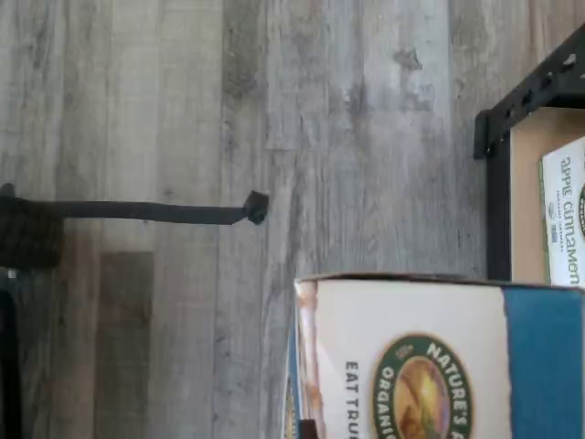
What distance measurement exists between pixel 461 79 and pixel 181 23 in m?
0.311

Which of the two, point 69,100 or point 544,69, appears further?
point 69,100

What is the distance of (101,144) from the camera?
59.1cm

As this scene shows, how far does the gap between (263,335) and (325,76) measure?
0.284 meters

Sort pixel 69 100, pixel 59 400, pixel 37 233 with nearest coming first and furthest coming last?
pixel 37 233 < pixel 59 400 < pixel 69 100

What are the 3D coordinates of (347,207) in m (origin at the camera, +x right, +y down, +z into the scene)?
(0.050, -0.024, 0.581)

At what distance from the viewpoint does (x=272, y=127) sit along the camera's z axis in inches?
23.32

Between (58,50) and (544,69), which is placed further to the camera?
(58,50)

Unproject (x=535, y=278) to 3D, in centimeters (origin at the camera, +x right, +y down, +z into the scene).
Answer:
(20.9, 4.3, 49.3)

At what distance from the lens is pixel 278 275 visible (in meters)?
0.572

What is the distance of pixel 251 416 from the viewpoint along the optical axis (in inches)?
21.83

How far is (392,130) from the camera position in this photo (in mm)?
591

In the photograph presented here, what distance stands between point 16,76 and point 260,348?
1.291 ft

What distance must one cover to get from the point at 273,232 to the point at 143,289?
14.6cm

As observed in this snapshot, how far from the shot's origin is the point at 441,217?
0.580m

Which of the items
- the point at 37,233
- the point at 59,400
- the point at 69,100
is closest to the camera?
the point at 37,233

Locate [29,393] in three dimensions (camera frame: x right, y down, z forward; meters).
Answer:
(-0.273, 0.166, 0.561)

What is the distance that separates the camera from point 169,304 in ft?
1.868

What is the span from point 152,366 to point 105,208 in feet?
0.560

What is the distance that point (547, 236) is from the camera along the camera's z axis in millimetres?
485

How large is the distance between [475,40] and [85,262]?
479mm

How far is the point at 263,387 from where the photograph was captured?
1.830ft

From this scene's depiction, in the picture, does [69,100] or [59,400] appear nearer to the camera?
[59,400]
